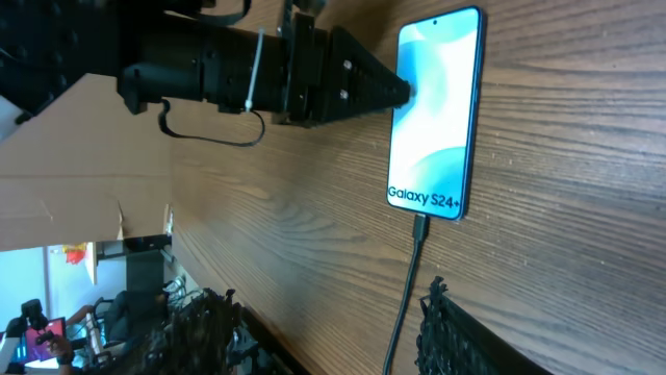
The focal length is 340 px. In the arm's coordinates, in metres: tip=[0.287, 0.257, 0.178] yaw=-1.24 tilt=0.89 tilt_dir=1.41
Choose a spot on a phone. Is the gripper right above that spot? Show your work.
Phone: at (440, 41)
Spot straight below the gripper: (542, 229)
Gap right in the image ≈ -0.072 m
Gap up in the image ≈ 0.139 m
Image right, in the arm's axes = (cos(yaw), sin(yaw)) = (cos(-1.24), sin(-1.24)) = (0.325, -0.946)
Image up, in the arm's axes = (-sin(yaw), cos(yaw)) = (0.946, 0.325)
Move = gap right × image right + gap up × image up = -0.072 × (0.325, -0.946) + 0.139 × (0.946, 0.325) = (0.108, 0.113) m
New position = tip + move = (0.287, 0.257) + (0.108, 0.113) = (0.395, 0.370) m
Length of the move = √(0.108² + 0.113²) = 0.156 m
Lined up (within 0.02 m)? 0.156 ≥ 0.02, so no
